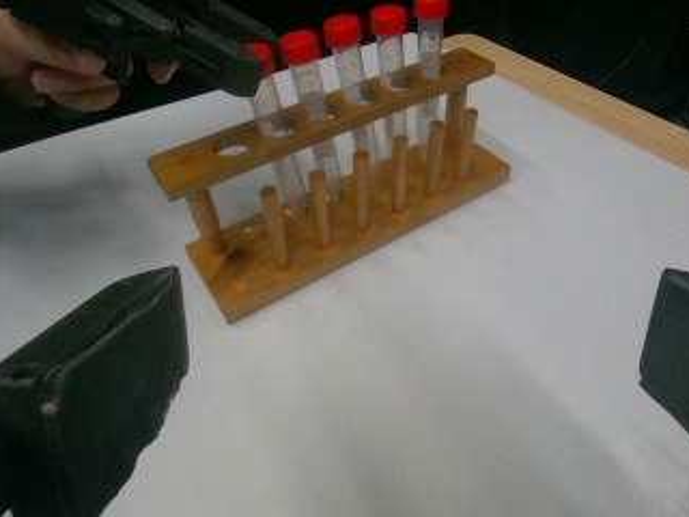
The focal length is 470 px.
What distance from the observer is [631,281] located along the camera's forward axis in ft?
0.95

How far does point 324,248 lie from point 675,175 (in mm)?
289

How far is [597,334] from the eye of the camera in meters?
0.27

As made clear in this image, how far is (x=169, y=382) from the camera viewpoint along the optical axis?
0.266 ft

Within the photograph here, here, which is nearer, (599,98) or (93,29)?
(93,29)

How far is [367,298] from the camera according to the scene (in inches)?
11.65

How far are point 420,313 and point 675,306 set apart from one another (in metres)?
0.21

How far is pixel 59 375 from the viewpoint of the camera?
0.186 feet

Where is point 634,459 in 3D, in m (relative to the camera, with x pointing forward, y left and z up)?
(0.216, -0.138, -0.096)

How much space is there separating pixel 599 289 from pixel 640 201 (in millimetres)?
104

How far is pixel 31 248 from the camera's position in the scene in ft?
1.13

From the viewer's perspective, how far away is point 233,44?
23.3cm

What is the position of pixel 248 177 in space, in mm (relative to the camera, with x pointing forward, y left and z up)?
(394, 79, 67)

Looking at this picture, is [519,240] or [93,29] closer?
[93,29]

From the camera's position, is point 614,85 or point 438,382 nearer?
point 438,382

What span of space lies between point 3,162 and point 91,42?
0.28 metres

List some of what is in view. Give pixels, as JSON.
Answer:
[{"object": "wooden rack", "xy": [328, 194]}]

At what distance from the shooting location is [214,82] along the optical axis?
24.0 cm
